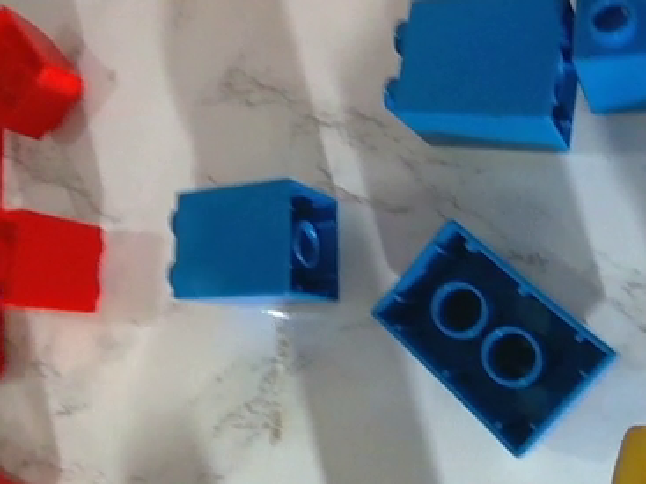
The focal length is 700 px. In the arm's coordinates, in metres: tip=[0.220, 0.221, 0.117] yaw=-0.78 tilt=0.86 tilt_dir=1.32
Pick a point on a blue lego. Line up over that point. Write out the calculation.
Blue lego: pixel (511, 354)
Going straight down, the gripper lands at: (483, 428)
Error right in the image ≈ 0.012 m
Error up in the image ≈ 0.018 m
Image right, in the arm's axes = (cos(yaw), sin(yaw)) = (cos(-0.78), sin(-0.78)) = (0.711, -0.703)
Image up, in the arm's axes = (-sin(yaw), cos(yaw)) = (0.703, 0.711)
Move = error right · image right + error up · image up = 0.012 · (0.711, -0.703) + 0.018 · (0.703, 0.711) = (0.021, 0.004) m
Goal = tip + move = (0.220, 0.221) + (0.021, 0.004) = (0.241, 0.225) m
Distance to move = √(0.021² + 0.004²) = 0.021 m
Lined up before moving (within 0.02 m)? 0.021 ≥ 0.02, so no
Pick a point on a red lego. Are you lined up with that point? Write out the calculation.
Red lego: pixel (18, 71)
Going straight down, the gripper lands at: (483, 428)
Error right in the image ≈ -0.163 m
Error up in the image ≈ 0.130 m
Image right, in the arm's axes = (cos(yaw), sin(yaw)) = (cos(-0.78), sin(-0.78)) = (0.711, -0.703)
Image up, in the arm's axes = (-sin(yaw), cos(yaw)) = (0.703, 0.711)
Move = error right · image right + error up · image up = -0.163 · (0.711, -0.703) + 0.130 · (0.703, 0.711) = (-0.025, 0.207) m
Goal = tip + move = (0.220, 0.221) + (-0.025, 0.207) = (0.195, 0.428) m
Distance to move = √((-0.025)² + 0.207²) = 0.209 m
Lined up (within 0.02 m)? 0.209 ≥ 0.02, so no
